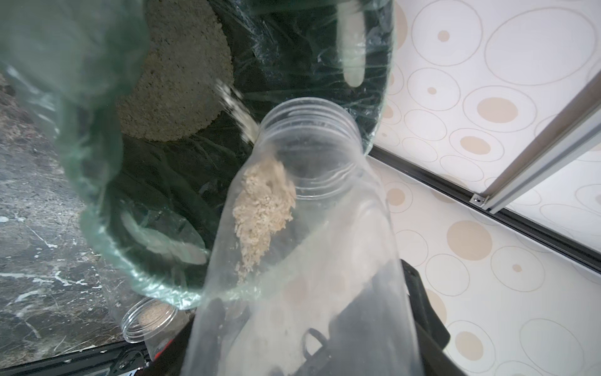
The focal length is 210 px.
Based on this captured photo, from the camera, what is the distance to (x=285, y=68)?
0.739ft

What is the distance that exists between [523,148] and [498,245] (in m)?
0.309

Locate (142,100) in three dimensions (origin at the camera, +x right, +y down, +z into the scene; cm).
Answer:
(-17.0, -9.0, 22.9)

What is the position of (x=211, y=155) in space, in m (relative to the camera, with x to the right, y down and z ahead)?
(-0.113, -0.040, 0.273)

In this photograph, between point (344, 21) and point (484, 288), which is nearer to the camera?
point (344, 21)

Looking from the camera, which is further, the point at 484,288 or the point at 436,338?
the point at 484,288

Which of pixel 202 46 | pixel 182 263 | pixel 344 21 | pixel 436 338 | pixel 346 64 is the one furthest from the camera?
pixel 202 46

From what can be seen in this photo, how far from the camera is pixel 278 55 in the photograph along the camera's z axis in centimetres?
22.7

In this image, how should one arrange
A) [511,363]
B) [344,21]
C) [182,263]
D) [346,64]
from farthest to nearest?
[511,363], [346,64], [344,21], [182,263]

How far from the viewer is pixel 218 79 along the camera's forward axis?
280 millimetres

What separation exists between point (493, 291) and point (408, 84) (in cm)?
55.0

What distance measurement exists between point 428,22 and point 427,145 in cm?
32.1

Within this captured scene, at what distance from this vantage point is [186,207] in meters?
0.177

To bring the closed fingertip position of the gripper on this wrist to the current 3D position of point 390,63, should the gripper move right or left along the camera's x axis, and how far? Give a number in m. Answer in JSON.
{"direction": "right", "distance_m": 0.068}

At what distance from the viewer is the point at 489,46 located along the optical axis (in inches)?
11.98

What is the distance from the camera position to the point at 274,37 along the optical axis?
21.5cm

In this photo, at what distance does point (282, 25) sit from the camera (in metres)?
0.191

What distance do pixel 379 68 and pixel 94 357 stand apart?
0.631 meters

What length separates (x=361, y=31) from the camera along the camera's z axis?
144mm

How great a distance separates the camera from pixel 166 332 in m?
0.076

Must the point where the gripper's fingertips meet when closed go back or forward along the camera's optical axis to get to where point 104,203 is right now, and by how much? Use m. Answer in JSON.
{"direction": "back", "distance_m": 0.029}

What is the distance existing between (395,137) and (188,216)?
2.083ft

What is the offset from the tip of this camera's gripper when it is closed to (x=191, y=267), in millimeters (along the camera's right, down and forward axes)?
(-63, -6, 29)

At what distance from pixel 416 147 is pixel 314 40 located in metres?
0.558

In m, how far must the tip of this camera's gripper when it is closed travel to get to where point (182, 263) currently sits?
0.070

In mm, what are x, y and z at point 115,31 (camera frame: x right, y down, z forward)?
(-42, -34, 48)
